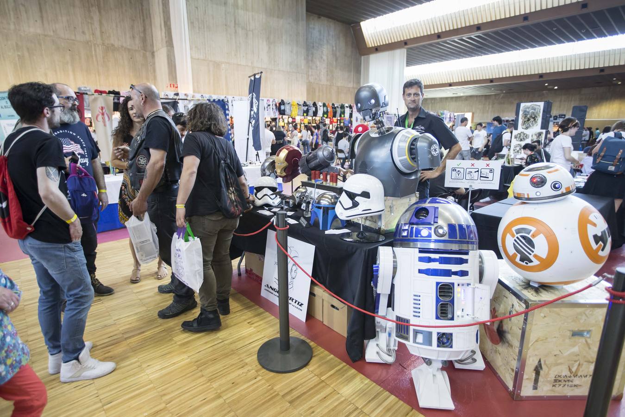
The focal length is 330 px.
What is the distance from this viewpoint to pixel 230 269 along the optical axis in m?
2.70

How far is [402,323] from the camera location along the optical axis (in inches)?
68.1

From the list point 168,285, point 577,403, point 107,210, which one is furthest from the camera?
point 107,210

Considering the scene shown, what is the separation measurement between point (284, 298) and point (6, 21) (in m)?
8.59

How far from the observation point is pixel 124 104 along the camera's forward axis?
9.07ft

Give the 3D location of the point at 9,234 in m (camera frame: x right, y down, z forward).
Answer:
(-1.57, 0.14, 1.70)

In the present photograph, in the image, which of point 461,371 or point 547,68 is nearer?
point 461,371

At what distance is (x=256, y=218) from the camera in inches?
117

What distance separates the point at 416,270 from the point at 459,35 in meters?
10.7

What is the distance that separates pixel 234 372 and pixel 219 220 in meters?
1.01

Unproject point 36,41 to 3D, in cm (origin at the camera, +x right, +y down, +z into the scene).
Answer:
(-587, -354, 697)

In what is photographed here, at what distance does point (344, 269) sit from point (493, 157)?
911 centimetres

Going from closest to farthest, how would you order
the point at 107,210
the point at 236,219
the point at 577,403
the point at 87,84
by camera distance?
the point at 577,403
the point at 236,219
the point at 107,210
the point at 87,84

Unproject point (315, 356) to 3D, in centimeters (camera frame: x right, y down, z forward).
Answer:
(2, 101, 225)

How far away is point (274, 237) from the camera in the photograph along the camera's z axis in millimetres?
2799

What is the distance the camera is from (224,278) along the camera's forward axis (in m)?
2.68

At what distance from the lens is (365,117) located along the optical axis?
8.09 feet

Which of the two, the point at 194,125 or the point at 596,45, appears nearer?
the point at 194,125

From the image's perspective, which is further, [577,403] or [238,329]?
[238,329]

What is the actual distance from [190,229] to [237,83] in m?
8.03

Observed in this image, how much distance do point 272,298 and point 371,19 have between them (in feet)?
40.2

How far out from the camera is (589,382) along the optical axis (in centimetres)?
182

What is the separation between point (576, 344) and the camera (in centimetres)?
174
